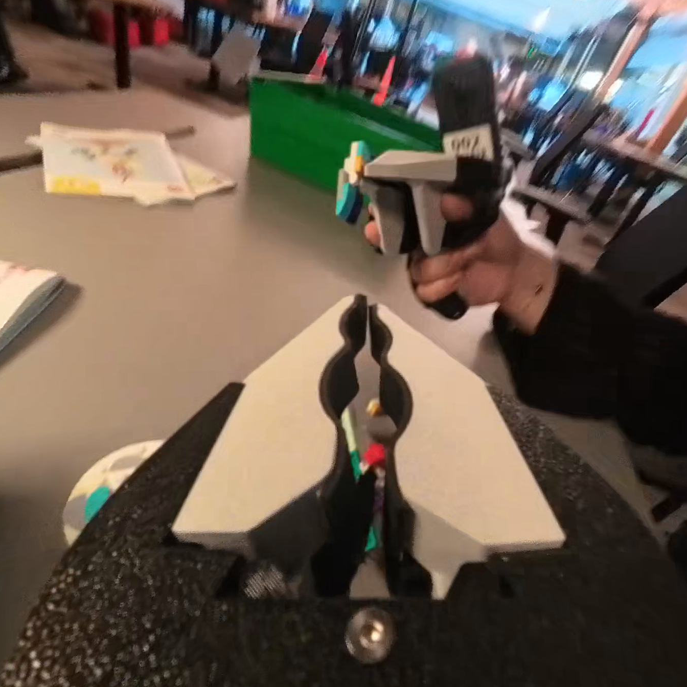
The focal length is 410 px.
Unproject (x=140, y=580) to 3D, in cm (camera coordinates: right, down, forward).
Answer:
(-2.8, 3.4, 6.0)

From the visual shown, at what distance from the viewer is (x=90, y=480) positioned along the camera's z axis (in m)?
0.187

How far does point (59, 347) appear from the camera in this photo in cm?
24.9

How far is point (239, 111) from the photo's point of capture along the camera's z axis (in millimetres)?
3899

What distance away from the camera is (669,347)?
0.319 metres

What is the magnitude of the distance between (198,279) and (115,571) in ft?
0.989

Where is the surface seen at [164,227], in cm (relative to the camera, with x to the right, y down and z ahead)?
(-16.2, -10.6, 38.9)

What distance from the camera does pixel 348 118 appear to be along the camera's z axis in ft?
1.718

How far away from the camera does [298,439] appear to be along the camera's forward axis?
8.2cm

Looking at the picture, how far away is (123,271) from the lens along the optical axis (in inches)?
12.67

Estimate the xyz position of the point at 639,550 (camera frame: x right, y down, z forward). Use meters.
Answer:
(0.045, 0.032, 0.060)

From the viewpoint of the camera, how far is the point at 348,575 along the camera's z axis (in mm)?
185

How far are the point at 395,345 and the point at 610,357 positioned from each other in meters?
0.292

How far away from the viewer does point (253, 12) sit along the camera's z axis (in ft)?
12.357
